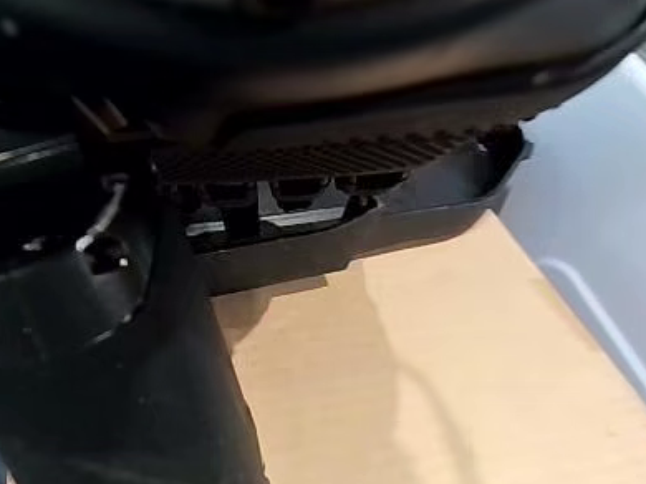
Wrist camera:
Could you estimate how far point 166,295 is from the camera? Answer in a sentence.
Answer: Point 166,295 appears at a camera distance of 6.3cm.
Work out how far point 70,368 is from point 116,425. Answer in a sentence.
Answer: The actual distance between point 70,368 and point 116,425 is close to 1.0cm.
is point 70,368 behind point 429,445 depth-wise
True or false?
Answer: false
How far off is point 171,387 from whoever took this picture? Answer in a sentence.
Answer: Point 171,387 has a depth from the camera of 6.3cm.
